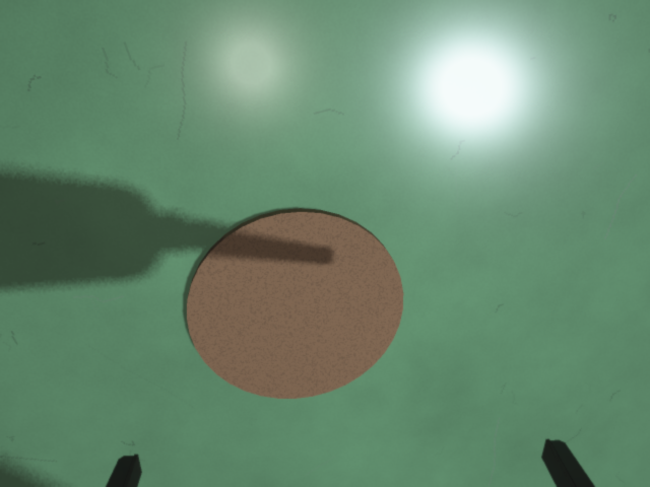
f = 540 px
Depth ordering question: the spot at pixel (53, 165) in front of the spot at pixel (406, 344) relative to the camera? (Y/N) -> Y
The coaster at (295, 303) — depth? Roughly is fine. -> It's about 0.22 m away.
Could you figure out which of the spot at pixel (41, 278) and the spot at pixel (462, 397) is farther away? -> The farther one is the spot at pixel (462, 397).
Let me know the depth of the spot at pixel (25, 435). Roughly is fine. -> It's about 0.24 m away.
